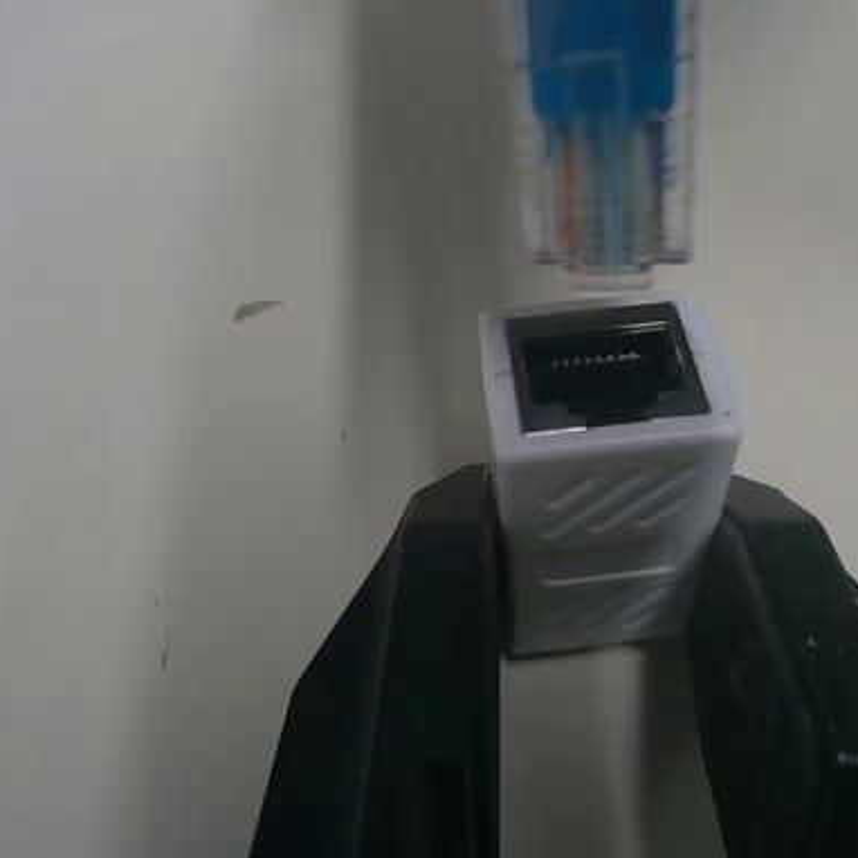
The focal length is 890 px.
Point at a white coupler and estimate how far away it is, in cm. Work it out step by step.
Pixel: (609, 459)
Endpoints: (494, 485), (733, 458)
Size in the image = √((733 − 494)² + (485 − 458)²) = 241 px
True size ≈ 2.0 cm
Distance from the camera = focal length × true size / size in the image = 890 × 2.0 / 241 = 7.4 cm
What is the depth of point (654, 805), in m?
0.09
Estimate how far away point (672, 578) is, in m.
0.09
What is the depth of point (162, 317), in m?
0.12
